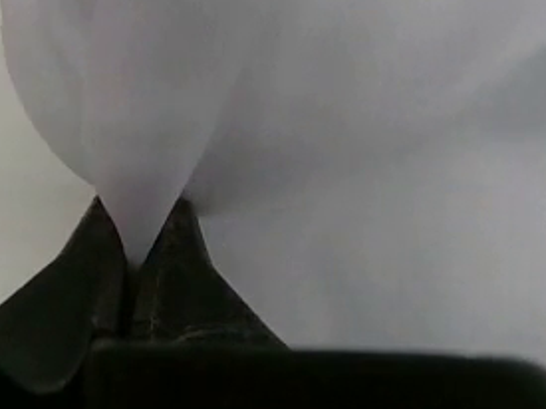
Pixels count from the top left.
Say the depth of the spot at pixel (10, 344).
about 0.078 m
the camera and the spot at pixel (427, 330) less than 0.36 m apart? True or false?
true
